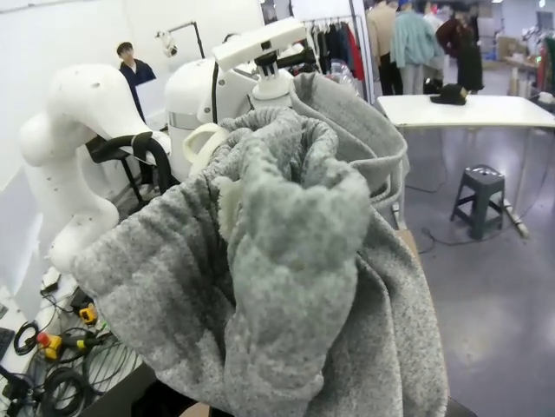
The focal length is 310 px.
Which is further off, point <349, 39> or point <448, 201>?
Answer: In terms of distance to the camera, between point <349, 39> and point <448, 201> the larger belongs to point <349, 39>.
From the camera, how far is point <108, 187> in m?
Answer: The distance between the lens and point <108, 187> is 3.22 metres.
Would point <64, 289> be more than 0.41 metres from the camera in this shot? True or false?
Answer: True.
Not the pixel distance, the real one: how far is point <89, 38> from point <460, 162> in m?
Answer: The estimated distance from point <460, 162> to point <89, 38> is 4.32 metres.
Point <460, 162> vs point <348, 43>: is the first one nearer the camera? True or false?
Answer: True.
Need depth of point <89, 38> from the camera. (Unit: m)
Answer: Relative to the camera, point <89, 38> sits at a depth of 2.75 metres.
